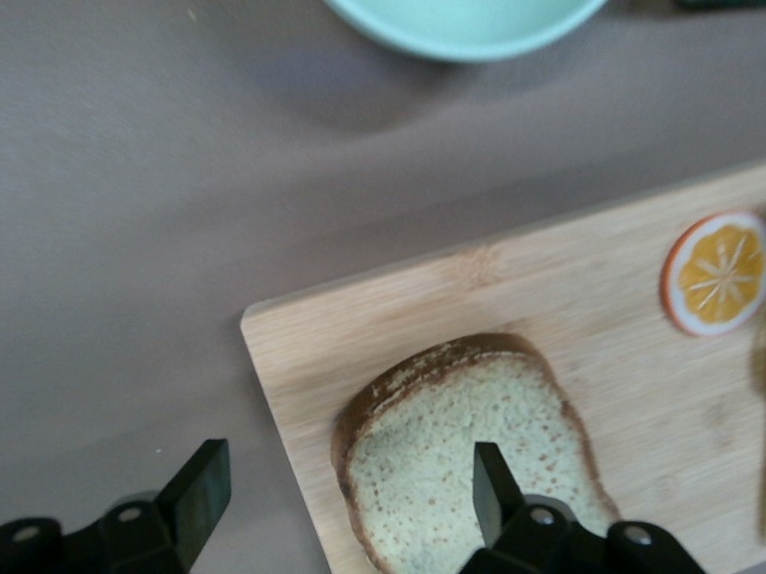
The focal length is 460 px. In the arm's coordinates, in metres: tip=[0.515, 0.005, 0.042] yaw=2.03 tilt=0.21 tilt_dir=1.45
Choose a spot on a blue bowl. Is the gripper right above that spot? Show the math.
Blue bowl: pixel (453, 30)
Going straight down, the gripper lands at: (347, 420)
Gap right in the picture: about 0.039 m
Gap up in the picture: about 0.144 m
Picture right, in the arm's axes = (cos(yaw), sin(yaw)) = (cos(2.03), sin(2.03)) = (-0.443, 0.896)
Picture up, in the arm's axes = (-sin(yaw), cos(yaw)) = (-0.896, -0.443)
Move = gap right * picture right + gap up * picture up = 0.039 * (-0.443, 0.896) + 0.144 * (-0.896, -0.443) = (-0.146, -0.029) m
Goal = tip + move = (0.515, 0.005) + (-0.146, -0.029) = (0.369, -0.024) m
Length of the move = sqrt((-0.146)^2 + (-0.029)^2) = 0.149 m
Lined up (within 0.02 m)? 0.149 >= 0.02, so no
